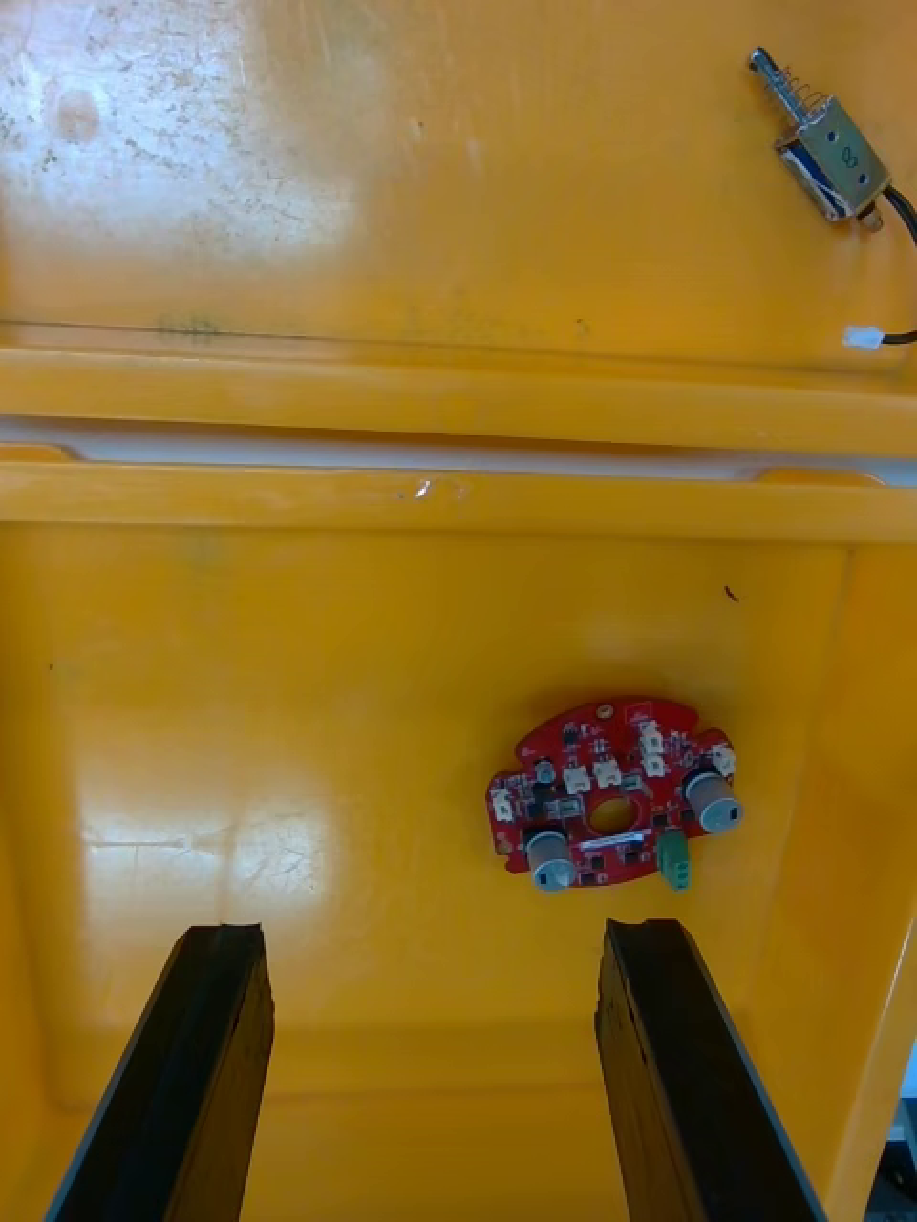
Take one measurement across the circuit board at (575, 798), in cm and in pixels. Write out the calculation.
Actual size ≈ 8.9 cm
Edge pixels: (490, 815), (733, 767)
Apparent size = √((733 − 490)² + (815 − 767)²) = 248 px
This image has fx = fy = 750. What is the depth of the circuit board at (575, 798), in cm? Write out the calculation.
Depth = focal length × actual size / apparent size = 750 × 8.9 / 248 = 26.9 cm
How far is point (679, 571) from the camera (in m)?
0.257
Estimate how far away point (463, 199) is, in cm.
21.8
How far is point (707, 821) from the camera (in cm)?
26.4
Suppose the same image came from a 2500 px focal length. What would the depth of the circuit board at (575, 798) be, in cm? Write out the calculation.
Depth = focal length × actual size / apparent size = 2500 × 8.9 / 248 = 89.7 cm
